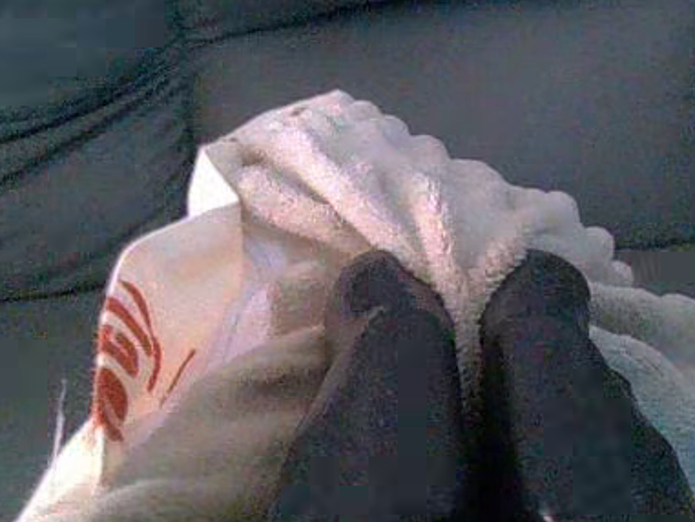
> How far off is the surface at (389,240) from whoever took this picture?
about 10.4 cm
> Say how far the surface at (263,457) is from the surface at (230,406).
about 1.1 cm
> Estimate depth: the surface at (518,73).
about 72.4 cm
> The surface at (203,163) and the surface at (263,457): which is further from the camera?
the surface at (203,163)
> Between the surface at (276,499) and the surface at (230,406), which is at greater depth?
the surface at (230,406)
